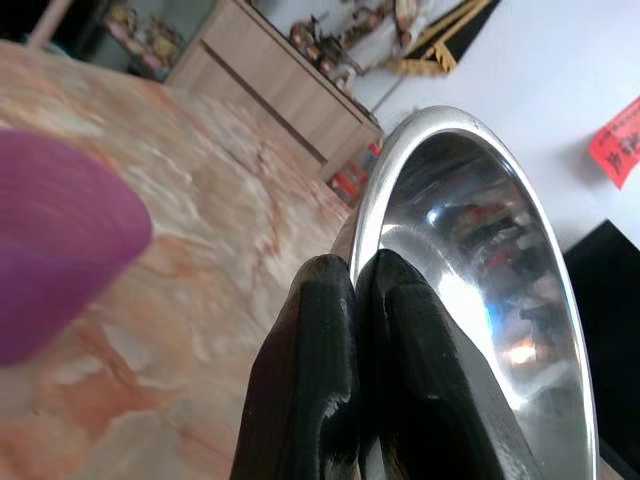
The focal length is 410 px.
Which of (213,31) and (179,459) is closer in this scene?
(179,459)

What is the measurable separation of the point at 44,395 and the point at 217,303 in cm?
14.9

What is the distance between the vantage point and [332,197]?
0.894 meters

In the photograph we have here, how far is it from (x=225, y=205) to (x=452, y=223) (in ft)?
1.081

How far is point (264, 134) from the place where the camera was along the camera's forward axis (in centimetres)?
86.1

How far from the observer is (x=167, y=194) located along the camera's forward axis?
390 millimetres

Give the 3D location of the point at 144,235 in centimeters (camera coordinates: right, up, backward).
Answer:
(-8.0, 0.2, -18.3)

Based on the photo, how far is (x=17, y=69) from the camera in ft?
1.184

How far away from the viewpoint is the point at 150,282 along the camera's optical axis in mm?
284

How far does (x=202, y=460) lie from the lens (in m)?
0.214

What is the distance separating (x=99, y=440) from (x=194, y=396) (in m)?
0.061

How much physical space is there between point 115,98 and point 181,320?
31.7 cm

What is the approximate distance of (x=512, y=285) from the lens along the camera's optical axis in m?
0.203

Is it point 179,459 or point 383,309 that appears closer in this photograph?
point 383,309

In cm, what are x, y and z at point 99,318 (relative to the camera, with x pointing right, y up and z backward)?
(-12.7, -4.4, -23.1)

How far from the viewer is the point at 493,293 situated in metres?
0.203
